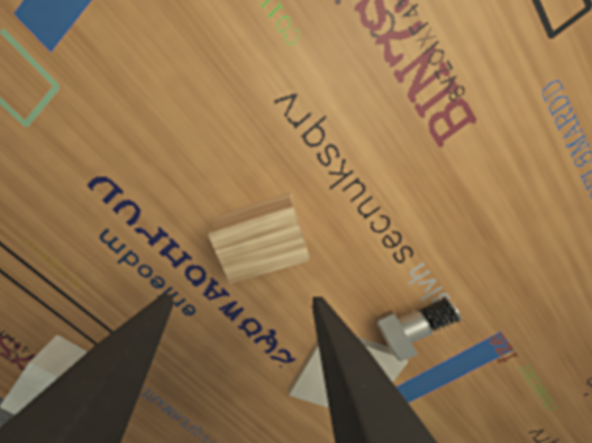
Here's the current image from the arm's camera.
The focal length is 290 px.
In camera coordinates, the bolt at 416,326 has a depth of 0.216 m.
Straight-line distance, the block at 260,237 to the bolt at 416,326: 0.134 m.
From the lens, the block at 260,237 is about 0.171 m away.
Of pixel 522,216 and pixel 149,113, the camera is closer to pixel 149,113.
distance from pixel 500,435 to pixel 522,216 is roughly 0.230 m
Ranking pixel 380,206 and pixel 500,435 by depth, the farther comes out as pixel 500,435.
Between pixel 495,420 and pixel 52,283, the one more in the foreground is pixel 52,283.
